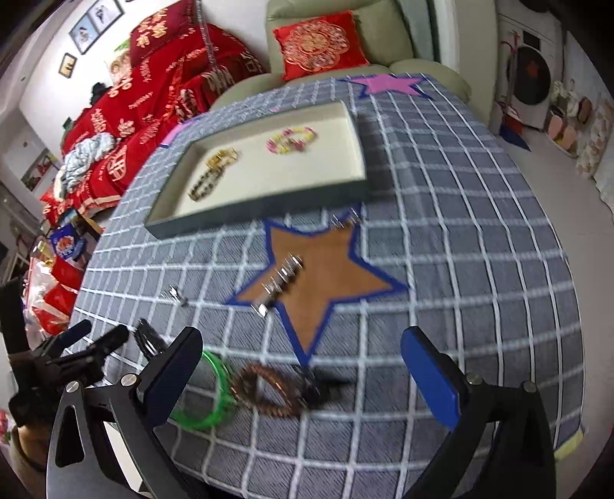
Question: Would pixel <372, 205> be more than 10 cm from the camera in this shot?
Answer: Yes

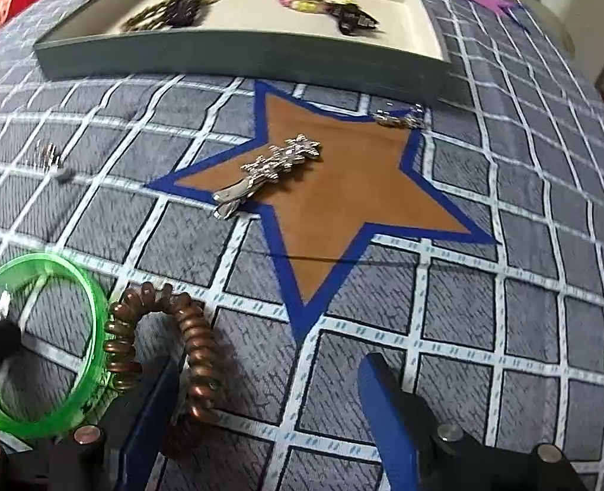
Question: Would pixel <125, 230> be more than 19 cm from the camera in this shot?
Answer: No

